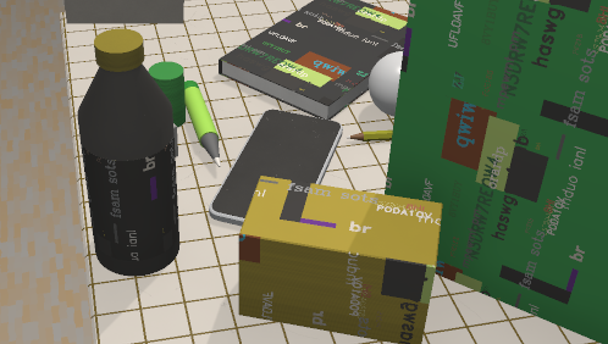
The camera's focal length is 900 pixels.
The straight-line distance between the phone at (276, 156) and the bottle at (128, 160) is 188 mm.
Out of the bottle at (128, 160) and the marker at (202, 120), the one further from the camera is the marker.
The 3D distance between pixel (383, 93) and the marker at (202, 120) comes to 155 mm.
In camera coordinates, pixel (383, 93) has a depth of 762 mm.
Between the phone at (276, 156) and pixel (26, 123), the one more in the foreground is the phone at (276, 156).
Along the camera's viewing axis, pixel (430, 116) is 570 mm out.
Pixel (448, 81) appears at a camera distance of 550 mm.
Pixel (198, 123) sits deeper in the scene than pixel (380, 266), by 198 mm.
